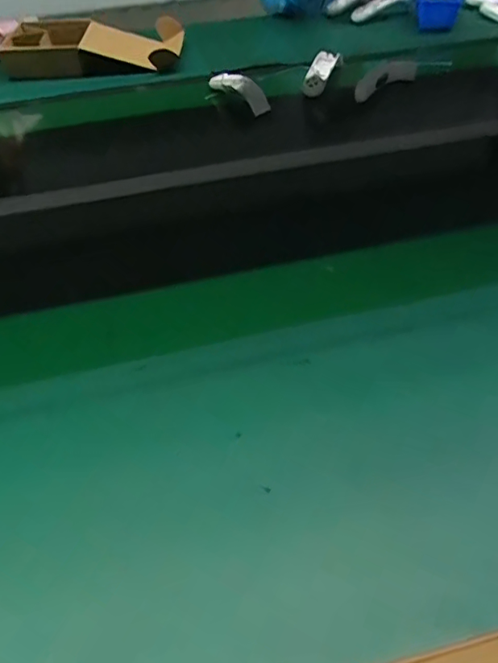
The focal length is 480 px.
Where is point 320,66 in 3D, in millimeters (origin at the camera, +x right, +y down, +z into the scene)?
(167, -622, 1133)

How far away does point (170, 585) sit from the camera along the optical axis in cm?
60.1

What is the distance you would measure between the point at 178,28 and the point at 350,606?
1345mm

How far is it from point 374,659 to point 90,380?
477 millimetres

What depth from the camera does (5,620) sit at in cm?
54.5

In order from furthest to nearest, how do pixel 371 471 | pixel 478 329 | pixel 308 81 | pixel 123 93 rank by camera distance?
pixel 123 93, pixel 308 81, pixel 478 329, pixel 371 471

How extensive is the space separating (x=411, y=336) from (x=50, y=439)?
1.628 feet

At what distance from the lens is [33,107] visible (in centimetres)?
135.7

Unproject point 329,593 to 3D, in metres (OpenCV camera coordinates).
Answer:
(0.097, 0.319, 0.588)

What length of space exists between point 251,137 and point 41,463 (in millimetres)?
903

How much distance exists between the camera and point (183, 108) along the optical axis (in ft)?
3.954

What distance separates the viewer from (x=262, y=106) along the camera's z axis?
1063 millimetres

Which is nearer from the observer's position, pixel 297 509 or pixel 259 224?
pixel 297 509

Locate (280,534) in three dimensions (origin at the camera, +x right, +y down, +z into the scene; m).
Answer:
(0.039, 0.257, 0.612)

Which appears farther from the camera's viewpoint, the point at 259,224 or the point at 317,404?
the point at 259,224

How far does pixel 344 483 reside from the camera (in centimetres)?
59.9

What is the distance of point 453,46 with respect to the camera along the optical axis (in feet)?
4.065

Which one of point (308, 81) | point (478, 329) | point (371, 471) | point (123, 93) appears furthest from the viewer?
point (123, 93)

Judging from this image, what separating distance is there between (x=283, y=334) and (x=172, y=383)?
0.533ft

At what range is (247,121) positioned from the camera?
1.128 metres

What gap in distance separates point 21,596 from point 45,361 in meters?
0.277

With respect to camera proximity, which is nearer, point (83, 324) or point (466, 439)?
point (466, 439)

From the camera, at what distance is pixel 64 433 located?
62.2cm
